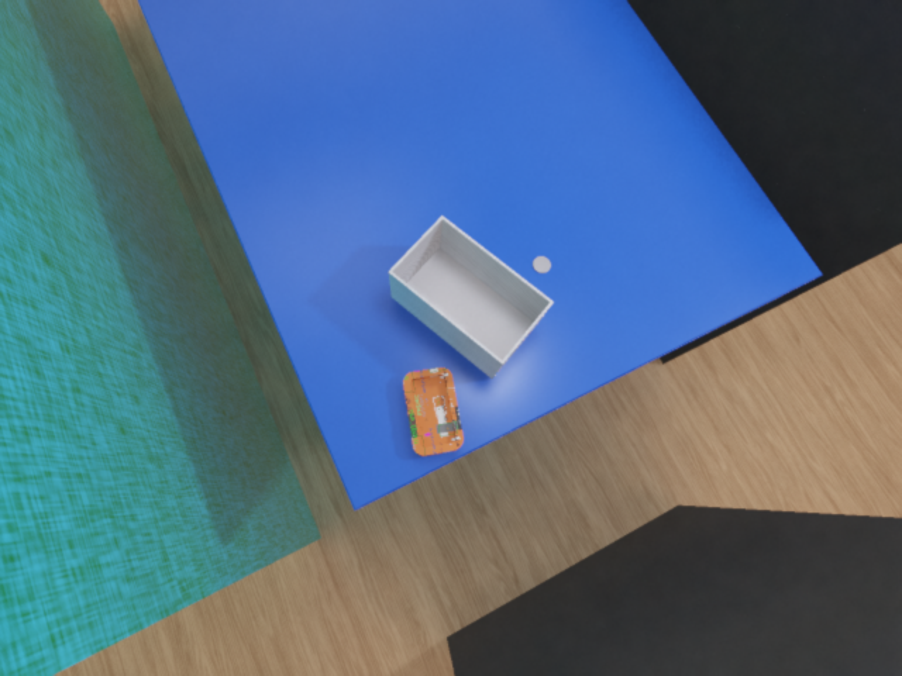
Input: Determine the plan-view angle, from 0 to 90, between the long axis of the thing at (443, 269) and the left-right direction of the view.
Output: about 40°
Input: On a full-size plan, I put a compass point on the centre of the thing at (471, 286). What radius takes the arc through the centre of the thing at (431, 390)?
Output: about 128 millimeters
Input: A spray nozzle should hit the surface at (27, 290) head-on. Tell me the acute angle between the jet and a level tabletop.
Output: about 0°
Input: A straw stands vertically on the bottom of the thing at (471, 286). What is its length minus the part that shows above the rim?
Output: about 73 millimeters
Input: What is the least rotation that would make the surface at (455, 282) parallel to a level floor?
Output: about 0°
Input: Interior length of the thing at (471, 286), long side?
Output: about 150 millimeters
